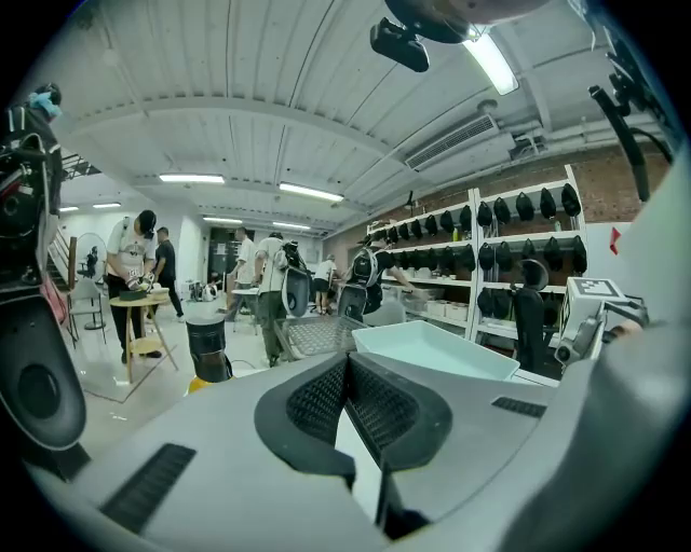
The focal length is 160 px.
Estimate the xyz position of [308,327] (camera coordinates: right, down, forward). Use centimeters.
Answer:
(-28.8, 42.7, 122.2)

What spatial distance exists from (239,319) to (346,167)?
3947mm

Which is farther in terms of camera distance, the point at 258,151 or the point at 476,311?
the point at 258,151

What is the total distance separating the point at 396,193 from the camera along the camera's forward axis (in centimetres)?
358.2

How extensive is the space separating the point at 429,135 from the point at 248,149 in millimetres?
2915

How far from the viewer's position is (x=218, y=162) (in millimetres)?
2358

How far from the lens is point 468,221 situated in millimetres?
1527

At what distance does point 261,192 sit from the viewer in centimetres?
351.4

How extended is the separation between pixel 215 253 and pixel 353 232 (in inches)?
204.64

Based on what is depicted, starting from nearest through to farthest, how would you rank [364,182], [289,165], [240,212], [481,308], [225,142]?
[481,308], [225,142], [289,165], [364,182], [240,212]

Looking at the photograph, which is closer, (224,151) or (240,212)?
(224,151)

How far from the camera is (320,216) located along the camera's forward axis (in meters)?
5.265

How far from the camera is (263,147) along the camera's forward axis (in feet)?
7.213

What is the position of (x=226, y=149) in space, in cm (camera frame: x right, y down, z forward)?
(-207.3, -215.8, 206.0)

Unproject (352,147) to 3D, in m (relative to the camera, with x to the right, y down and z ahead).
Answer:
(0.120, -2.066, 2.295)

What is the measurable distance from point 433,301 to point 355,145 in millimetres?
2467

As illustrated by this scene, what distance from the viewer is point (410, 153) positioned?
2.260 meters

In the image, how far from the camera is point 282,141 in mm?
2107

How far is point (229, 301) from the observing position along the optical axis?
352.1 cm

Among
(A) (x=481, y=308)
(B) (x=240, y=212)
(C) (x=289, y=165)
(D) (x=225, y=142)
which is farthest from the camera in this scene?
(B) (x=240, y=212)

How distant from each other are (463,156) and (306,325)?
282.8 cm

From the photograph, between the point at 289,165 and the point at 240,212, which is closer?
the point at 289,165

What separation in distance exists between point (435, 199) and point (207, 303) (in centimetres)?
657.4
